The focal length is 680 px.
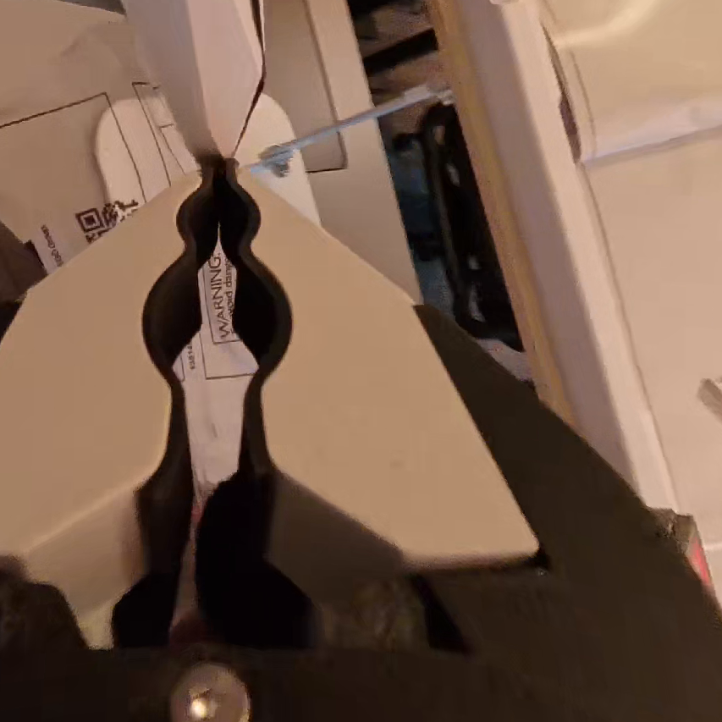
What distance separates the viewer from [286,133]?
41.2cm

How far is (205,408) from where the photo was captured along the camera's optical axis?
12.88 inches

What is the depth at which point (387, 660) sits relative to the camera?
0.06 meters

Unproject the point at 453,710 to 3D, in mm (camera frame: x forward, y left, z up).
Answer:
(57, -5, -24)

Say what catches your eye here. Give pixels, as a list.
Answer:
- bag (217, 312)

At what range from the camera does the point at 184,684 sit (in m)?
0.06

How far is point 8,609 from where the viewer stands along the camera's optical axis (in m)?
0.06

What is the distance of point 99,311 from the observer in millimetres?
87

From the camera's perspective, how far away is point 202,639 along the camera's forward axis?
26.0 centimetres

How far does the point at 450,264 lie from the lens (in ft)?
4.71
